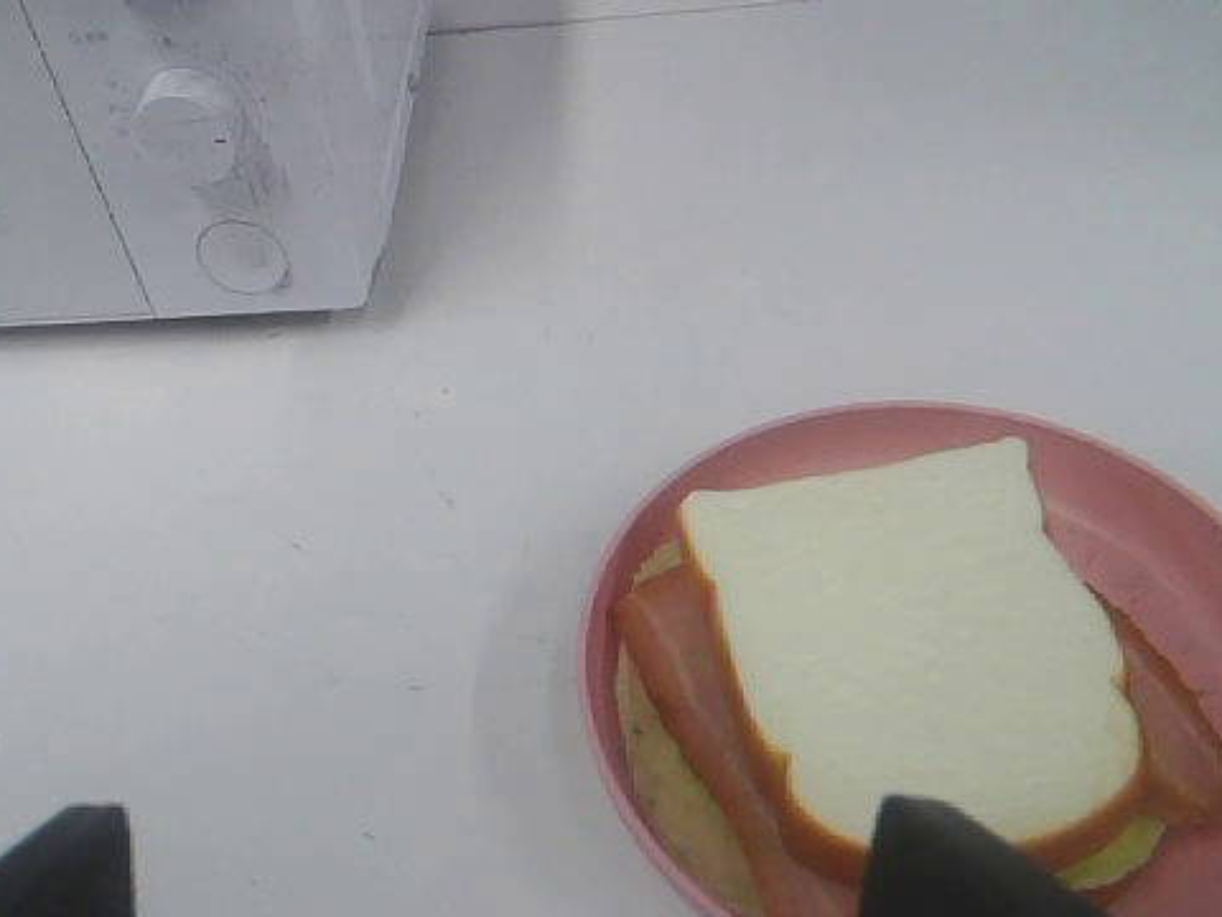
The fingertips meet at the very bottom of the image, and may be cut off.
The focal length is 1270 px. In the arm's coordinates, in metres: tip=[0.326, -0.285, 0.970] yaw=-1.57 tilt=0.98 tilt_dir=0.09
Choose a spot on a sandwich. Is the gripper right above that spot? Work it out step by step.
Sandwich: pixel (907, 638)
Going straight down, the gripper lands: below the picture
Error right in the picture ≈ 0.098 m
Error up in the picture ≈ 0.148 m
Picture right, in the arm's axes = (cos(yaw), sin(yaw)) = (cos(-1.57), sin(-1.57)) = (0.001, -1.000)
Picture up, in the arm's axes = (-sin(yaw), cos(yaw)) = (1.000, 0.001)
Move = error right · picture right + error up · picture up = 0.098 · (0.001, -1.000) + 0.148 · (1.000, 0.001) = (0.148, -0.098) m
Target = tip + move = (0.326, -0.285) + (0.148, -0.098) = (0.474, -0.383) m
Distance to move = √(0.148² + (-0.098)²) = 0.178 m
Lined up (within 0.02 m)? 0.178 ≥ 0.02, so no
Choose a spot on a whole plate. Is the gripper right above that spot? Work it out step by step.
Whole plate: pixel (1210, 551)
Going straight down, the gripper lands: below the picture
Error right in the picture ≈ 0.198 m
Error up in the picture ≈ 0.183 m
Picture right, in the arm's axes = (cos(yaw), sin(yaw)) = (cos(-1.57), sin(-1.57)) = (0.001, -1.000)
Picture up, in the arm's axes = (-sin(yaw), cos(yaw)) = (1.000, 0.001)
Move = error right · picture right + error up · picture up = 0.198 · (0.001, -1.000) + 0.183 · (1.000, 0.001) = (0.183, -0.198) m
Target = tip + move = (0.326, -0.285) + (0.183, -0.198) = (0.509, -0.483) m
Distance to move = √(0.183² + (-0.198)²) = 0.270 m
Lined up (within 0.02 m)? 0.270 ≥ 0.02, so no
